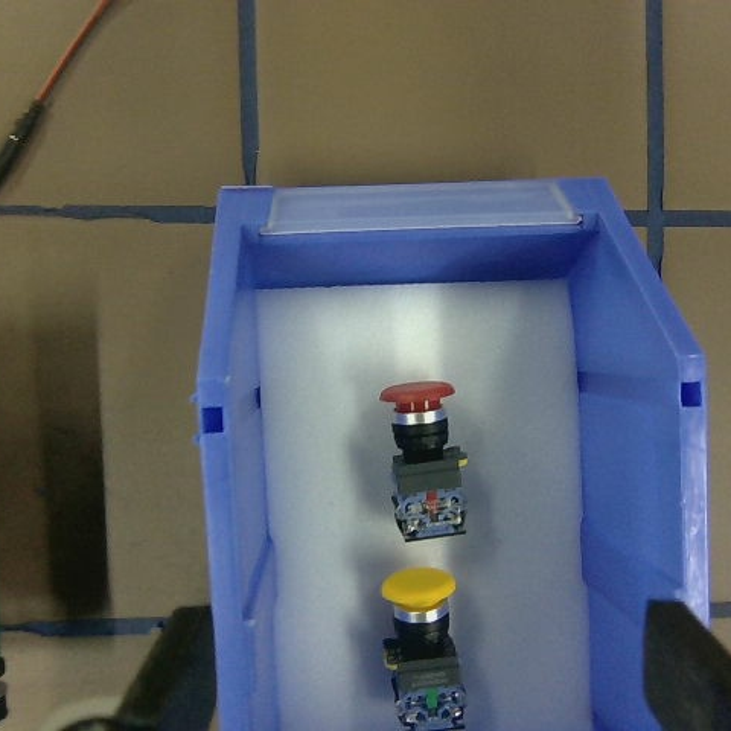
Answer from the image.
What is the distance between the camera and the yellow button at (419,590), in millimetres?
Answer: roughly 362 millimetres
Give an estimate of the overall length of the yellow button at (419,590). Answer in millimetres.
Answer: roughly 38 millimetres
